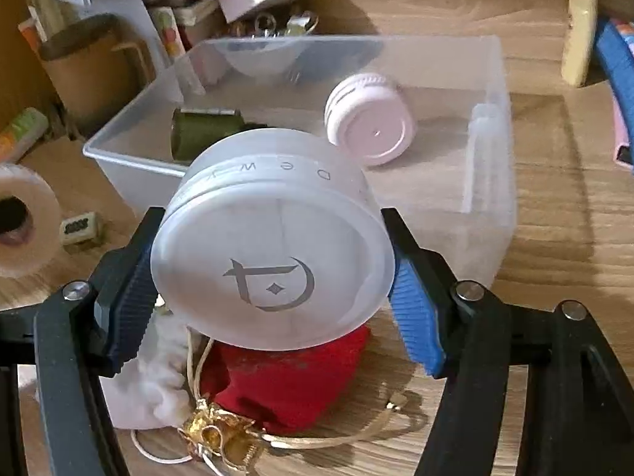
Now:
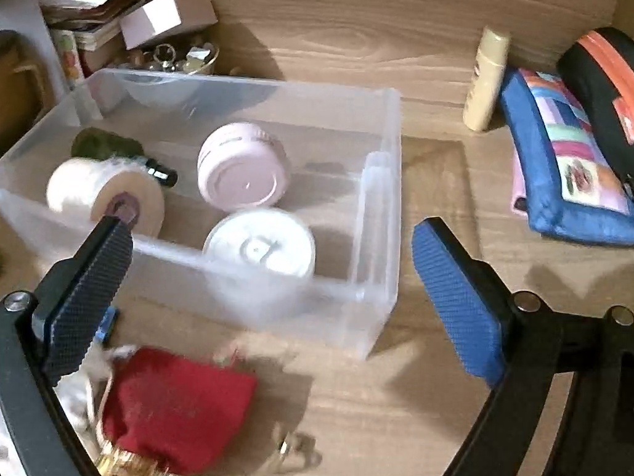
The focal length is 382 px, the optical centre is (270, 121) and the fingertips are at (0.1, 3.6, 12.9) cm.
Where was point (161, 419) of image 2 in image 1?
[264, 373]
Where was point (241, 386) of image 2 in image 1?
[352, 338]
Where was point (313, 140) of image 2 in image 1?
[420, 98]
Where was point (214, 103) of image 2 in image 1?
[319, 67]
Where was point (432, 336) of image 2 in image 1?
[542, 289]
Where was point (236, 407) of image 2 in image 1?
[346, 360]
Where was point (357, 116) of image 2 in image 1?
[461, 70]
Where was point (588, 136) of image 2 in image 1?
out of view
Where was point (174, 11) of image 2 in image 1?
out of view
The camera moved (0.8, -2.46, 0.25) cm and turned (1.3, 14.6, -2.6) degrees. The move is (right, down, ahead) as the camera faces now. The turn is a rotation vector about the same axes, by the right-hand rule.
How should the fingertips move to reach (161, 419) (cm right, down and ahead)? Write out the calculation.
Same point in image 1: (264, 373)
Lens distortion: too large to triangulate
Depth by eye ≈ 12.9 cm
Right of the camera ≈ -4.9 cm
Down from the camera ≈ 13.5 cm
Offset = (right, down, depth) - fingertips = (-4.9, 13.5, 12.9) - (0.1, 3.6, 12.9) = (-5.0, 9.9, 0.0) cm
Would the fingertips close on that exact spot? no
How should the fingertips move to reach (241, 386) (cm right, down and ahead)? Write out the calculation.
Same point in image 1: (352, 338)
Lens distortion: too large to triangulate
Depth by eye ≈ 14.8 cm
Right of the camera ≈ -1.4 cm
Down from the camera ≈ 12.5 cm
Offset = (right, down, depth) - fingertips = (-1.4, 12.5, 14.8) - (0.1, 3.6, 12.9) = (-1.5, 8.9, 1.9) cm
Would the fingertips close on that exact spot? no
